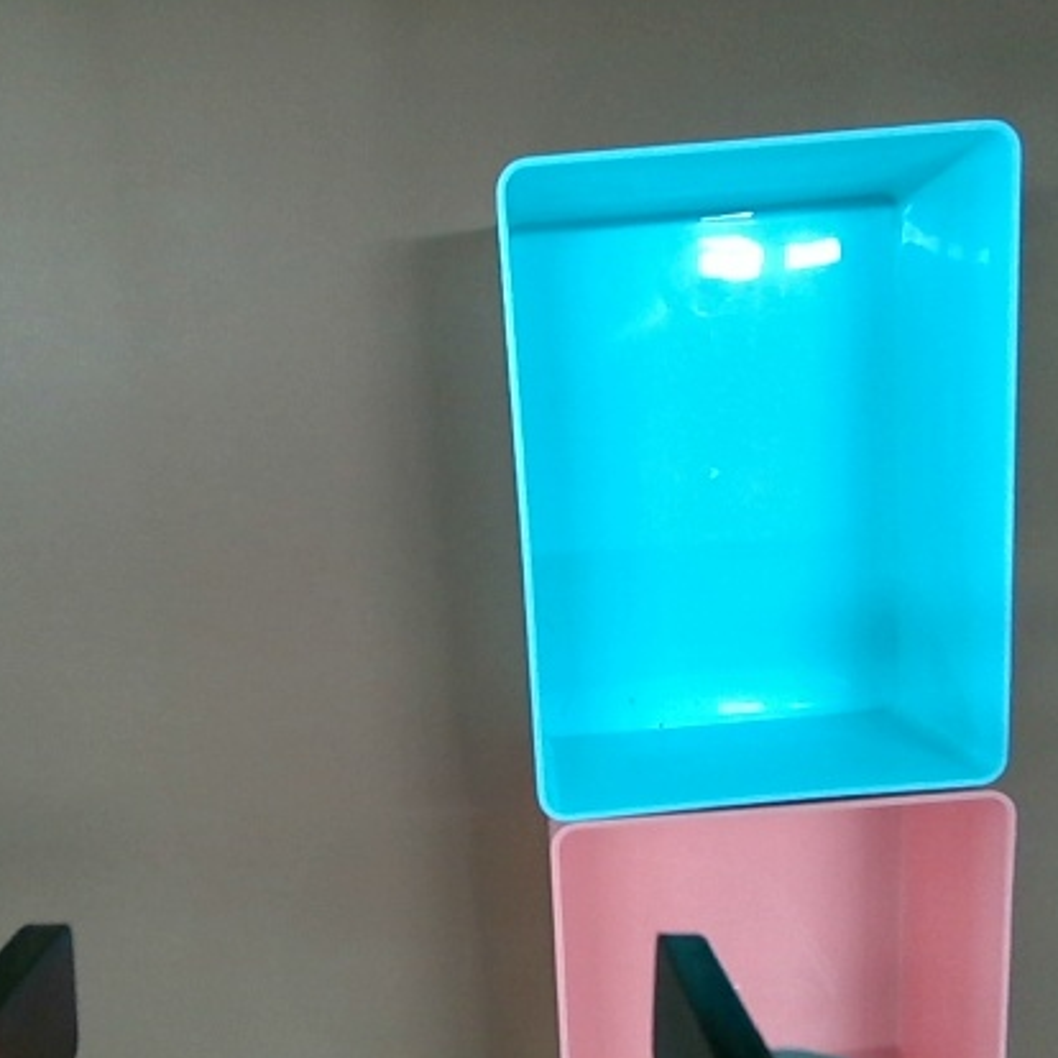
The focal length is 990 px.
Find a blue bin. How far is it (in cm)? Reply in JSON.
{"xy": [765, 328], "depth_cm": 56.3}
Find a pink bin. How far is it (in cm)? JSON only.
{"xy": [854, 916], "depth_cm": 62.7}
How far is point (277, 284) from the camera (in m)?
0.56
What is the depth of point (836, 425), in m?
0.57
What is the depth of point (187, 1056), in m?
0.64
